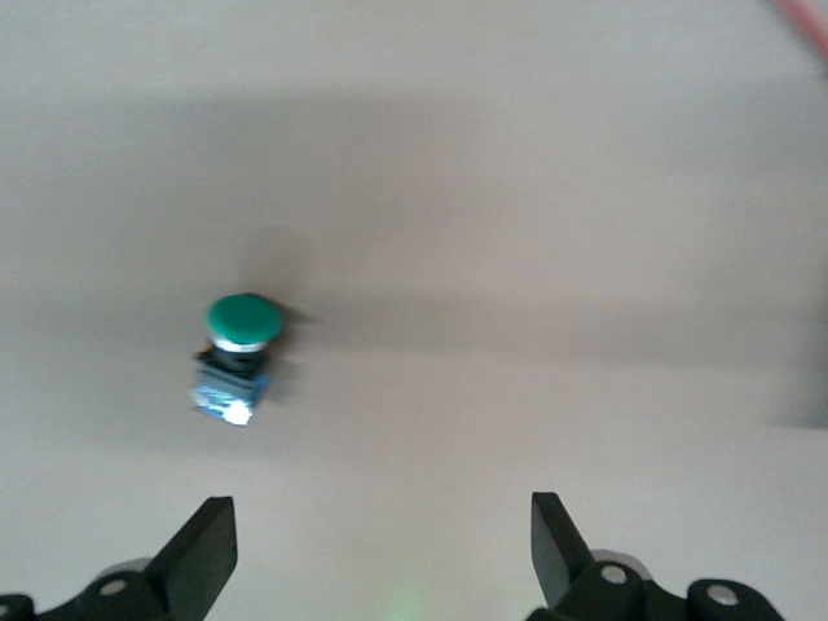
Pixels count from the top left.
(1) Determine whether the green button near (242, 317) is within 0.31 m of the end-effector fingertips.
[A] Yes [B] No
Solution: A
